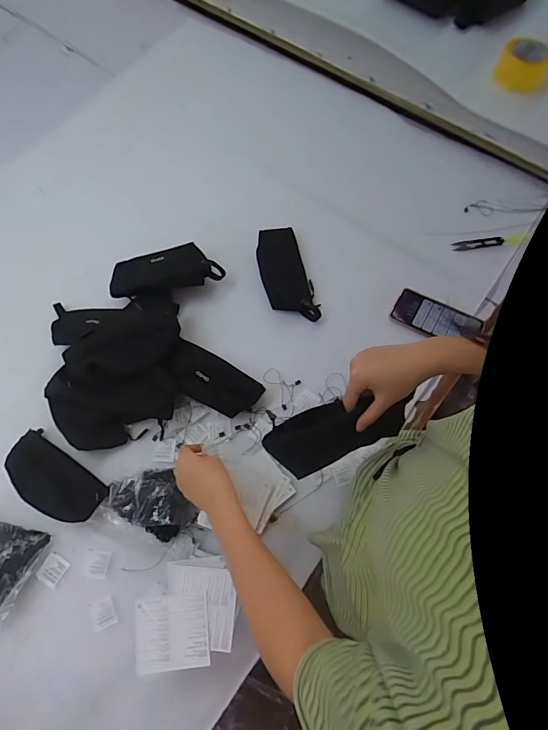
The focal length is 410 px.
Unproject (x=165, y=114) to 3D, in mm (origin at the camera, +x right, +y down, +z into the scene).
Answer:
(-332, -770, 1248)

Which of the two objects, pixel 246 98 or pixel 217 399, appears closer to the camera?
pixel 217 399

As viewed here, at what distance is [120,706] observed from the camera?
0.595m

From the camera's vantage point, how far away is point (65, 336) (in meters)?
0.759

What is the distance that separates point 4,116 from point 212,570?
1.356 metres

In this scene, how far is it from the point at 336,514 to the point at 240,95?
1169mm

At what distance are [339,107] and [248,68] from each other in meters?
0.329

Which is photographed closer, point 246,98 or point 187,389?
point 187,389

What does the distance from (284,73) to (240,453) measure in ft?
3.329

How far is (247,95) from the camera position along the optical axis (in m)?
1.172

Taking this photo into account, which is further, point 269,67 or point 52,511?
point 269,67

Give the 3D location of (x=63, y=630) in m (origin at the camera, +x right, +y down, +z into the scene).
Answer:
(-0.324, 0.409, 0.627)

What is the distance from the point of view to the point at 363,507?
501 millimetres

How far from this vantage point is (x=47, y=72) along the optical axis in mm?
1210

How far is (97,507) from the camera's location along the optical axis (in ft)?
2.143

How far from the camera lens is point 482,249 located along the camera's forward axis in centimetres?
84.4

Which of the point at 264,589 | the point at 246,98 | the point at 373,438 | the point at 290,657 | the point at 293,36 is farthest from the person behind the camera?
the point at 246,98

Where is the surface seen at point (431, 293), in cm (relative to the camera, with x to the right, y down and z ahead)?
(30.9, -14.1, 79.8)

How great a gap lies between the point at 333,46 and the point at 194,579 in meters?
1.183

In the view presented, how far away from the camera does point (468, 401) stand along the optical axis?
880mm

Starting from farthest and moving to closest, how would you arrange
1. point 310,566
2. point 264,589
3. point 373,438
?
1. point 310,566
2. point 373,438
3. point 264,589

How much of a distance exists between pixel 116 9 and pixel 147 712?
1.742 metres

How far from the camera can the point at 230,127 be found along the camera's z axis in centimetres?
121.7
